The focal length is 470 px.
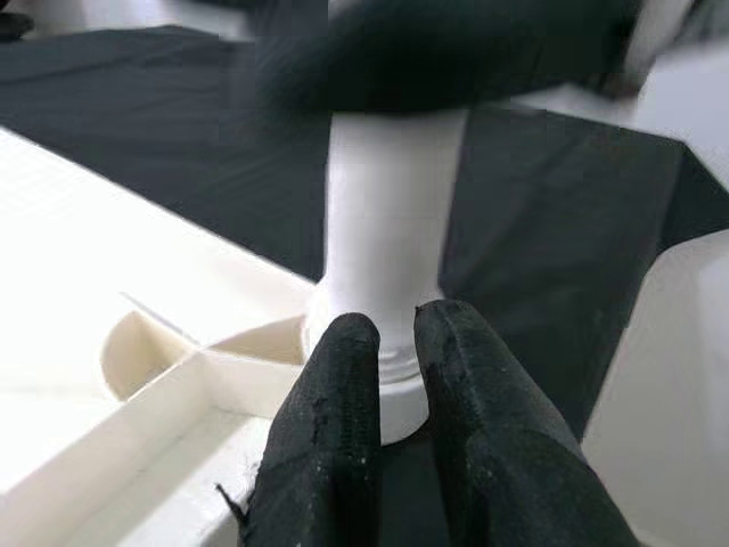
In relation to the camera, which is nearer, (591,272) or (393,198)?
(393,198)

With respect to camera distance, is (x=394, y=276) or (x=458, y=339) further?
(x=394, y=276)

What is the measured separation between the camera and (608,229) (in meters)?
0.364

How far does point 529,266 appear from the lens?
0.317m

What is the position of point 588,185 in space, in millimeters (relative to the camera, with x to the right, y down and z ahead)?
(197, -80, 422)

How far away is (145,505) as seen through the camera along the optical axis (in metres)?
0.165

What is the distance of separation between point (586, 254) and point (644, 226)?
79 millimetres

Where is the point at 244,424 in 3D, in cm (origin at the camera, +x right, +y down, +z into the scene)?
(-5.3, 6.2, 18.9)

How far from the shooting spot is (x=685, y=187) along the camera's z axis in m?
0.434

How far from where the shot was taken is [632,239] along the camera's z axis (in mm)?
354

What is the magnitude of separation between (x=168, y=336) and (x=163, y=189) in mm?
228

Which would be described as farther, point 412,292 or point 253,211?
point 253,211

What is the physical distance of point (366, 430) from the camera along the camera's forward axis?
0.210 feet

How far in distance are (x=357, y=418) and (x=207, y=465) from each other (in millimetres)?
139

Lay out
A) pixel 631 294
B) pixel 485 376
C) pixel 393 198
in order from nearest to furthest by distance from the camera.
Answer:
pixel 485 376 → pixel 393 198 → pixel 631 294

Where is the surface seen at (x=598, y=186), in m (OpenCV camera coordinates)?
(0.207, -0.080, 0.423)

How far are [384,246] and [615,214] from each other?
30.0 cm

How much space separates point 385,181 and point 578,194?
1.037 ft

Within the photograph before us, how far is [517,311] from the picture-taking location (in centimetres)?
27.8

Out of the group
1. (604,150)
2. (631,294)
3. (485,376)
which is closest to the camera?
(485,376)

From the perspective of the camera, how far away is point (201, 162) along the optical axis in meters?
0.431

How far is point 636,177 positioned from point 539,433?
46.1cm

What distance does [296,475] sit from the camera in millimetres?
59
